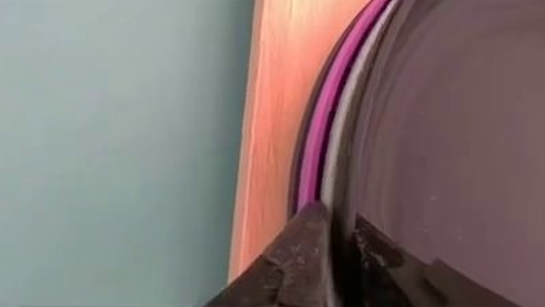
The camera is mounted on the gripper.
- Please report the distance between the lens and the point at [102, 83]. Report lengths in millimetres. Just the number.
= 175
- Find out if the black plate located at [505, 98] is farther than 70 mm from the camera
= yep
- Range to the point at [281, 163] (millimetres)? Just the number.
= 151
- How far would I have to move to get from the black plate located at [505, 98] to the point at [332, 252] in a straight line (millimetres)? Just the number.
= 86
